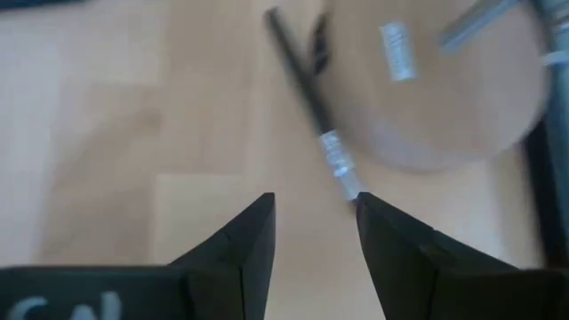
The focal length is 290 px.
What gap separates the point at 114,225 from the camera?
0.476 feet

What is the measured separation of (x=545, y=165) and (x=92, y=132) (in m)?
0.29

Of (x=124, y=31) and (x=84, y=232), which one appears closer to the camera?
(x=84, y=232)

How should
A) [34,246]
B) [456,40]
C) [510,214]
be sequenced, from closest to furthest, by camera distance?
[34,246] → [456,40] → [510,214]

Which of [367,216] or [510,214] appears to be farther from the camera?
[510,214]

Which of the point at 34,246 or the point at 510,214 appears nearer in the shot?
the point at 34,246

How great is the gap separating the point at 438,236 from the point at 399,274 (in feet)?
0.05

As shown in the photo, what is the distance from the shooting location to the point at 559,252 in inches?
7.71

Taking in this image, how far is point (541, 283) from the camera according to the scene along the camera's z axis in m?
0.04

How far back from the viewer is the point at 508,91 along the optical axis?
18.4cm

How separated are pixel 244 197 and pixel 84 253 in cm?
8.3

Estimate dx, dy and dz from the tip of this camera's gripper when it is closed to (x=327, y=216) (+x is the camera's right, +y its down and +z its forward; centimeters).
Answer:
(1.6, 1.5, 6.4)

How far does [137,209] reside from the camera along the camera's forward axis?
14.9 cm

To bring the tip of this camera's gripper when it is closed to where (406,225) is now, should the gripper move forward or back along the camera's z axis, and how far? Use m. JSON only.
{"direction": "back", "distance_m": 0.032}

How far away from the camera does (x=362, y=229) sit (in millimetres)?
99

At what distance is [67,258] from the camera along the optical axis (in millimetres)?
137

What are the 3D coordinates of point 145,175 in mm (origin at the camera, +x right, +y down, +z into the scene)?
(-73, 8, 154)

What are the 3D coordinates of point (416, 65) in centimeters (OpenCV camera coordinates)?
(7.9, -5.6, 17.0)

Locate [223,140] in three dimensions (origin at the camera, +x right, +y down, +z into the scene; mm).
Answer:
(-34, -12, 168)

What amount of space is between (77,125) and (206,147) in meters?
0.07

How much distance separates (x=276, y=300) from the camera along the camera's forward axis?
6.15 inches

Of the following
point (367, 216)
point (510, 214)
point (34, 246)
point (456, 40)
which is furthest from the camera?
point (510, 214)

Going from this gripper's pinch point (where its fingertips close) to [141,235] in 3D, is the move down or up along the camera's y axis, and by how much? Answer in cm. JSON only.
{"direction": "down", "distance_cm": 2.0}

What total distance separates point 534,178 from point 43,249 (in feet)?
1.01

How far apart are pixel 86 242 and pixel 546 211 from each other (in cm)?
29.0

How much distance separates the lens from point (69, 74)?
155 millimetres

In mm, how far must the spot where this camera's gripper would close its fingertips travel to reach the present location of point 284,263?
66
